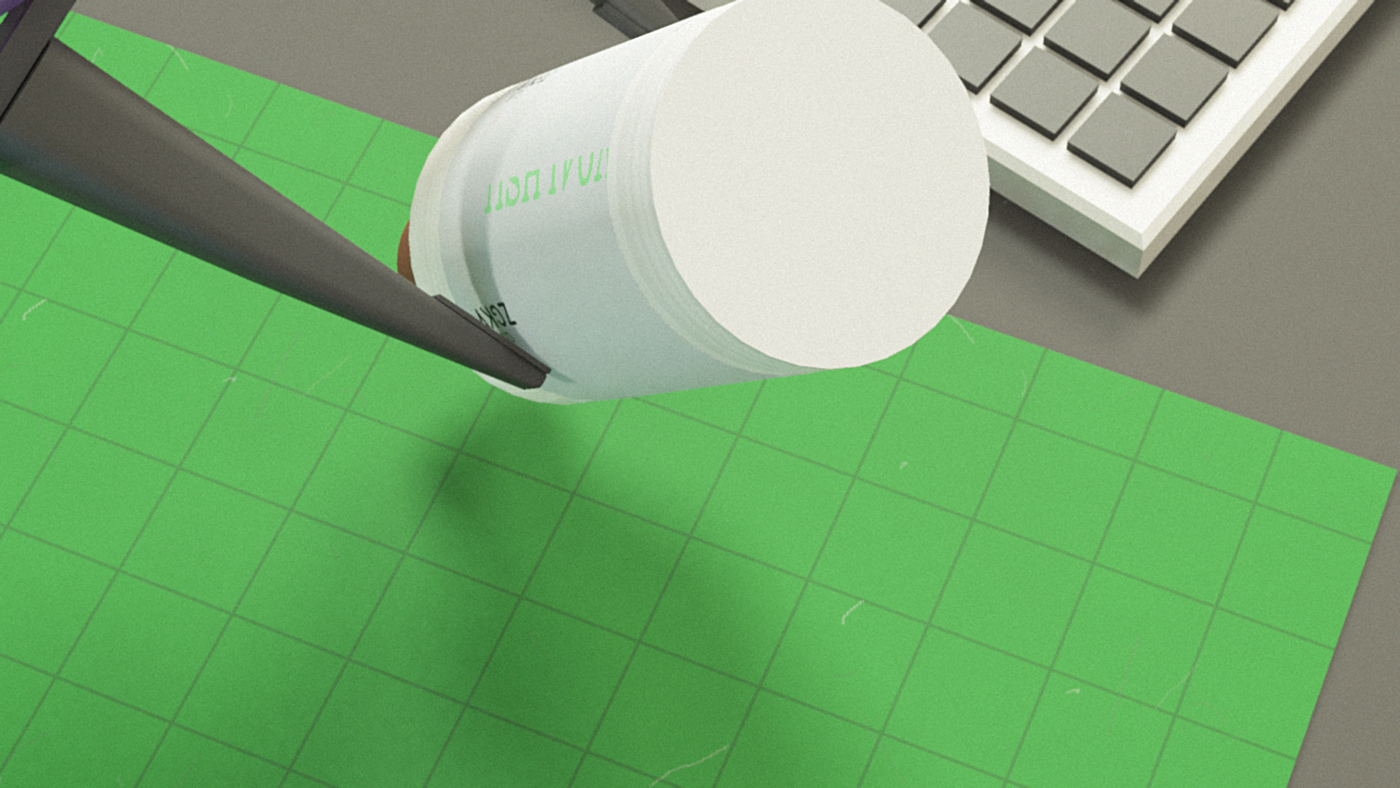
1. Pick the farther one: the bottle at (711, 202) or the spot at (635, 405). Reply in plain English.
That's the spot at (635, 405).
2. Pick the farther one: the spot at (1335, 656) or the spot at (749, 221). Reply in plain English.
That's the spot at (1335, 656).
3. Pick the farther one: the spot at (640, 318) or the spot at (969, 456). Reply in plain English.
That's the spot at (969, 456).
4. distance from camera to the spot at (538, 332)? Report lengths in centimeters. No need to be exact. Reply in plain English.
Maybe 50 centimeters.
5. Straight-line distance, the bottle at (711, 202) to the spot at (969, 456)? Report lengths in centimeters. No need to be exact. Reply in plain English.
The distance is about 16 centimeters.
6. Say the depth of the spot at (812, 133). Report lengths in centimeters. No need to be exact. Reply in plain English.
Its depth is about 46 centimeters.
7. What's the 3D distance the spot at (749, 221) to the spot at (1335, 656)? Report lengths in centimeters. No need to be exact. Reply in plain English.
18 centimeters
